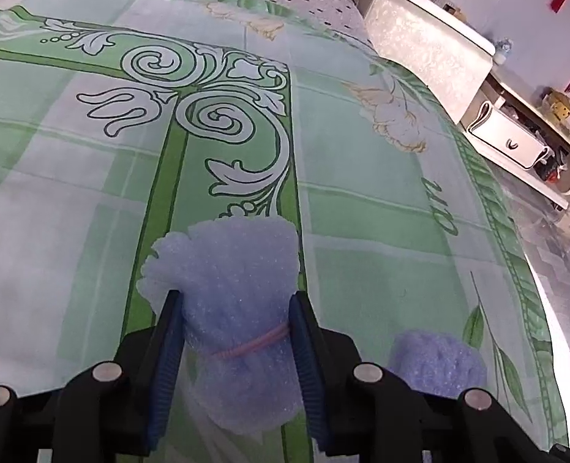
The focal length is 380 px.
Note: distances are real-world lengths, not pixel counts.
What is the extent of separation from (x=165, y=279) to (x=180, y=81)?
244 millimetres

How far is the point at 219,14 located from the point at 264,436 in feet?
1.48

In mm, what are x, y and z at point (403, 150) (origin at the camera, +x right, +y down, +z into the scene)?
(117, -76, 350)

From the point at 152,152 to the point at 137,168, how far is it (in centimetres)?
1.9

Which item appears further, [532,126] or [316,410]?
[532,126]

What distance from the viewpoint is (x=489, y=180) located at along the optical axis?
15.78 inches

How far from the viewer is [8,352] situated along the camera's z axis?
0.13 metres

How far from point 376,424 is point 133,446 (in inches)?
1.85

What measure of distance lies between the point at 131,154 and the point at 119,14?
231mm

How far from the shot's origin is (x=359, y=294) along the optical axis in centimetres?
23.2

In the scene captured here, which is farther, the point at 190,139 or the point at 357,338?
the point at 190,139

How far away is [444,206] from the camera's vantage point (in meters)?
0.32

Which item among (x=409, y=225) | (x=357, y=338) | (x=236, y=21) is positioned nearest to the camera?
(x=357, y=338)

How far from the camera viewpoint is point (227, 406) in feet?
0.34

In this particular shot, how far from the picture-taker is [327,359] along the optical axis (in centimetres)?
8.9

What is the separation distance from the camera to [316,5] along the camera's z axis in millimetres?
794

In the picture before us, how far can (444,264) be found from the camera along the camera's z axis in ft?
0.90

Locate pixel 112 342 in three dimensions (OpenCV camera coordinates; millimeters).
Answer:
(-80, 54, 160)

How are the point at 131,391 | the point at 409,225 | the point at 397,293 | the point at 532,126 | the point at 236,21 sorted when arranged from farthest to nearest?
1. the point at 532,126
2. the point at 236,21
3. the point at 409,225
4. the point at 397,293
5. the point at 131,391

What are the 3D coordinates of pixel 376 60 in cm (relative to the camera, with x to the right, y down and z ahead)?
(13.6, -23.9, 48.5)

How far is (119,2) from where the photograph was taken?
1.170 ft

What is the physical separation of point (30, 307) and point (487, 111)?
6.525 feet

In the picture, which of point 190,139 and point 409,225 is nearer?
point 190,139
